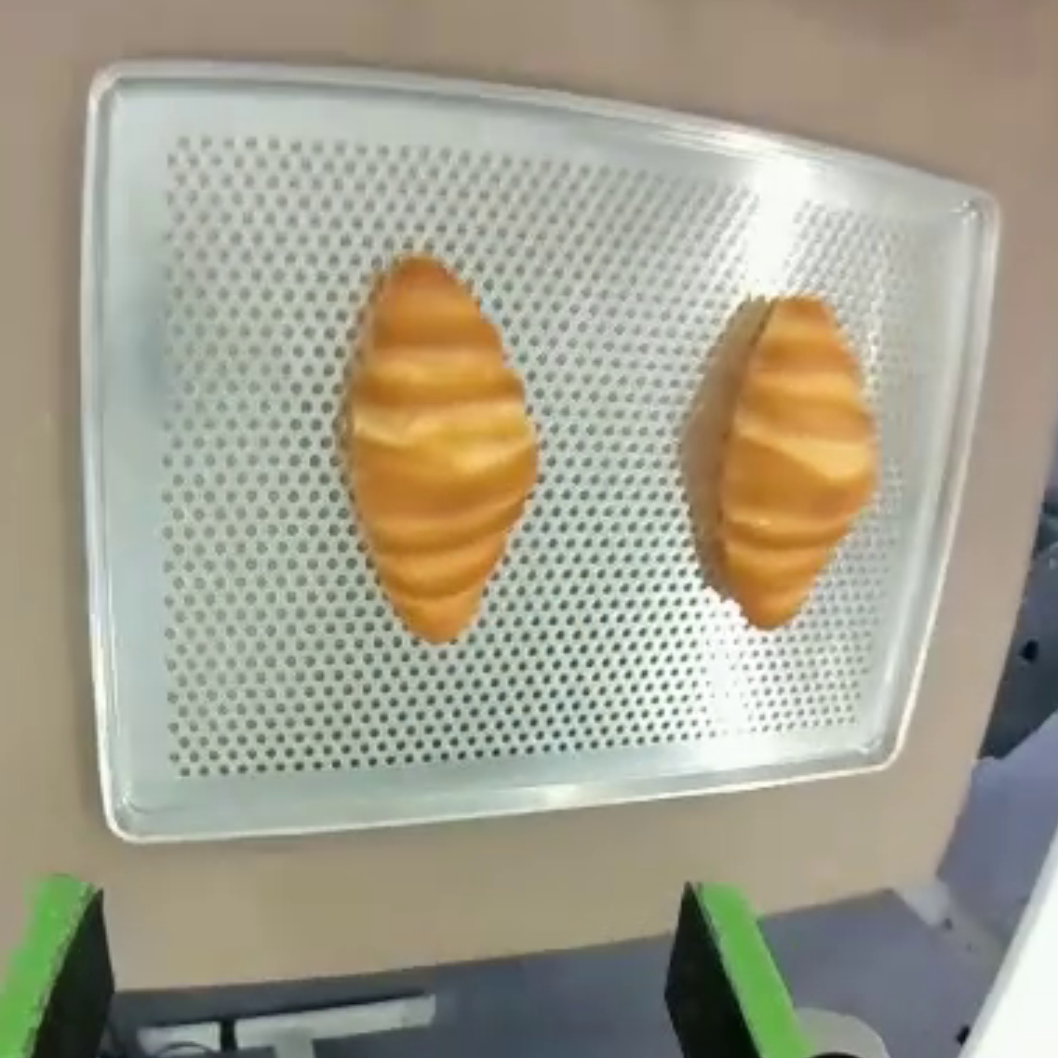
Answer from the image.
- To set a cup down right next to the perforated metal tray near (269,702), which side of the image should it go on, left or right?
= left
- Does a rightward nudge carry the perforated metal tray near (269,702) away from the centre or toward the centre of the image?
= toward the centre
